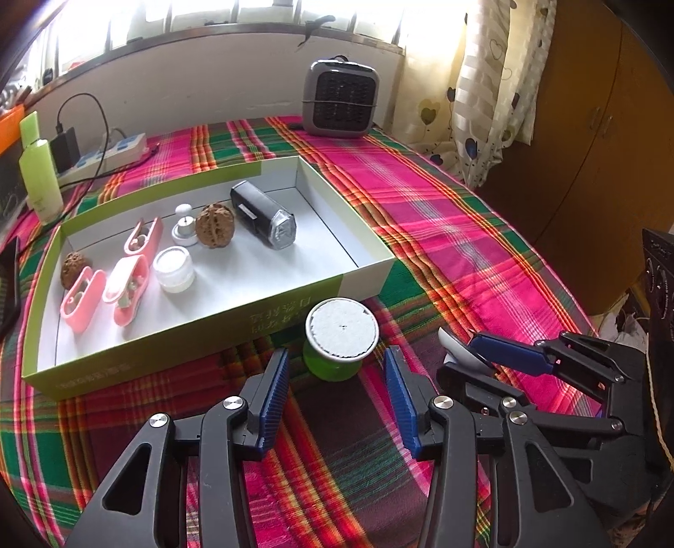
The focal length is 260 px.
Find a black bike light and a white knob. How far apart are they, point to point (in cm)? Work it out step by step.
Black bike light: at (268, 219), depth ~ 16.8 cm
White knob: at (183, 210), depth ~ 15.2 cm
Gap in the image plane ~ 6.0 cm
Depth gap = 16.8 - 15.2 = 1.6 cm
Distance = sqrt(gap in the image plane**2 + depth gap**2) = sqrt(6.0**2 + 1.6**2) = 6.2 cm
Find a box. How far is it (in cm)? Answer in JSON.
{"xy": [249, 290], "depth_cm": 15.9}
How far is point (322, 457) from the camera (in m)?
0.10
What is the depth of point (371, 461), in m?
0.11
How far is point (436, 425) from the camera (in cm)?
6.8
